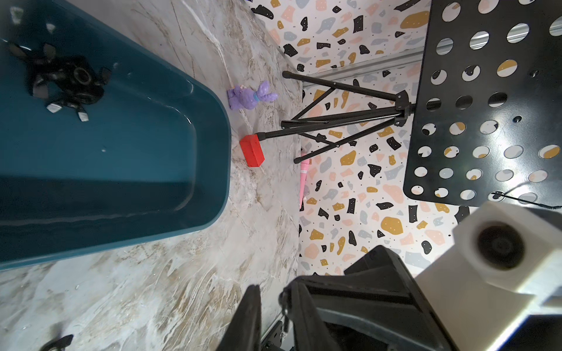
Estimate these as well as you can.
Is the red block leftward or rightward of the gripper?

left

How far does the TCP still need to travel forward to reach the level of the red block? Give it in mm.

314

